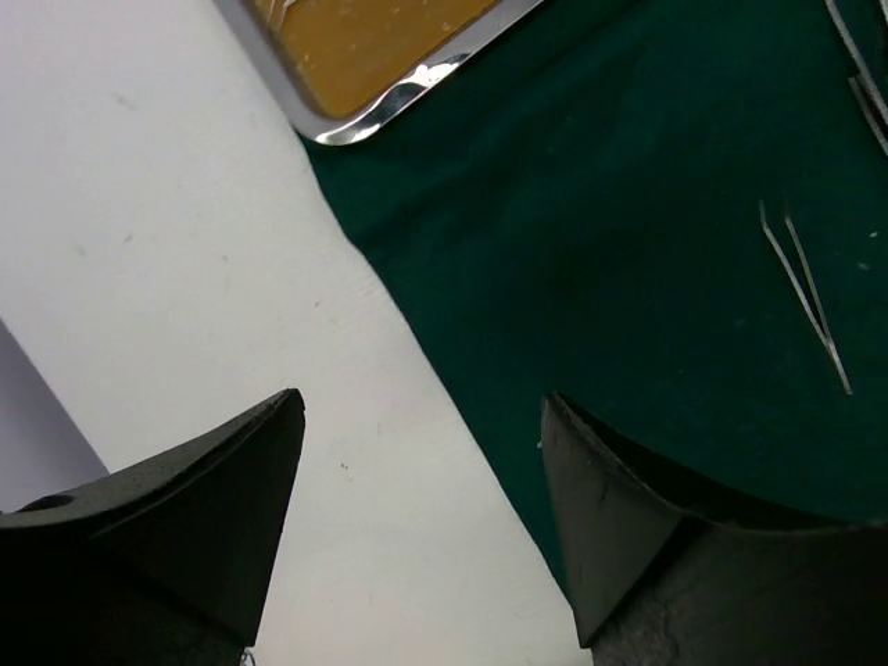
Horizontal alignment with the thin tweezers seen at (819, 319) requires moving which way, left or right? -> The answer is right.
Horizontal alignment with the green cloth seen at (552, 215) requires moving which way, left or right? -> The answer is right.
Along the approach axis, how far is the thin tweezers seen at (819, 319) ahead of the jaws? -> Roughly 4.5 in.
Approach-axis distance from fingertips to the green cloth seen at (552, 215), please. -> Still 6.5 in.
